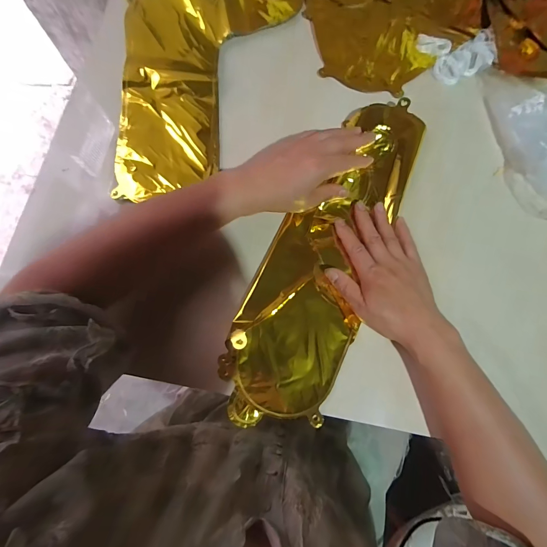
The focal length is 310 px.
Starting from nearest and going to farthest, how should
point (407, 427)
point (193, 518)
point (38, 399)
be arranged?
point (38, 399) < point (193, 518) < point (407, 427)

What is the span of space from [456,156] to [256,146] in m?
0.266

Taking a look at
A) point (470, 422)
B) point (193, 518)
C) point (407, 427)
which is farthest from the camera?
point (407, 427)

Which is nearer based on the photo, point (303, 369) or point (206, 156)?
point (303, 369)

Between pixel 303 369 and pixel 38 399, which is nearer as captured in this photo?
pixel 38 399

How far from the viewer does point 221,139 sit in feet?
1.319

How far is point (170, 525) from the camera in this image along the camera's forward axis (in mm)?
225

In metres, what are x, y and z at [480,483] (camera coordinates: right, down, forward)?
(0.195, 0.198, 0.290)

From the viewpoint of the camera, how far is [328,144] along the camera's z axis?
0.344 metres

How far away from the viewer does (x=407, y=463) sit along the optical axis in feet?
1.880

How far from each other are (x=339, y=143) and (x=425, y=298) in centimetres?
19.7

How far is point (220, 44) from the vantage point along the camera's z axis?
1.411 ft

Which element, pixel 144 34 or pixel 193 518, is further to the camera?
pixel 144 34

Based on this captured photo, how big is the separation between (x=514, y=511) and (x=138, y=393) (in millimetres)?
1122

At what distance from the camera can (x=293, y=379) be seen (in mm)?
345

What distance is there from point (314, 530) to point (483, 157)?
0.478 metres

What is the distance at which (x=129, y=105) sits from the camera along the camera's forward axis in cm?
40.0

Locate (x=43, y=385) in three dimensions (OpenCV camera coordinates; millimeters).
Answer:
(-161, 79, 216)

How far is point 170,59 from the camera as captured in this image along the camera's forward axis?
423mm

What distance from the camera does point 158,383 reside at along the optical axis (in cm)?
113.5

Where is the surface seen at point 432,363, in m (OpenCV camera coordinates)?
(0.158, 0.090, 0.307)

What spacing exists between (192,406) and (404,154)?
455 millimetres

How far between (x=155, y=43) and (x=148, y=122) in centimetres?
12.6
